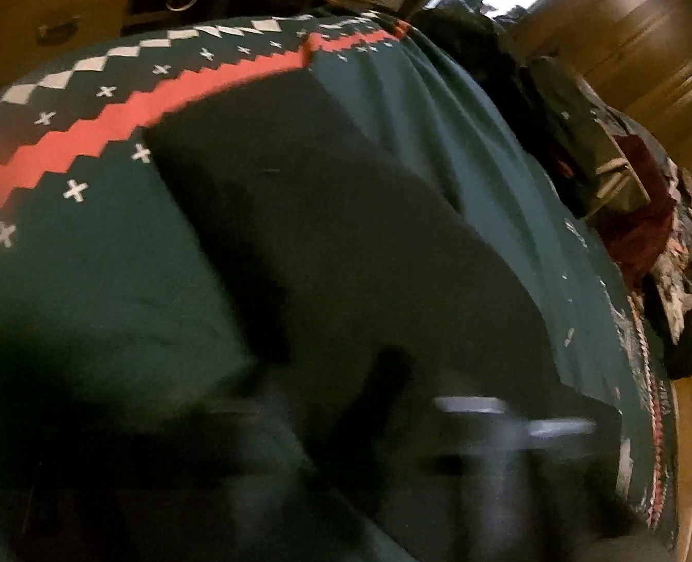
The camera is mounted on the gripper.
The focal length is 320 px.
* **additional distance point (336, 78) beyond point (316, 394):** 4 inches
* **point (229, 392) depth value:** 4 inches
* **point (577, 308) distance from viewpoint:** 14 inches
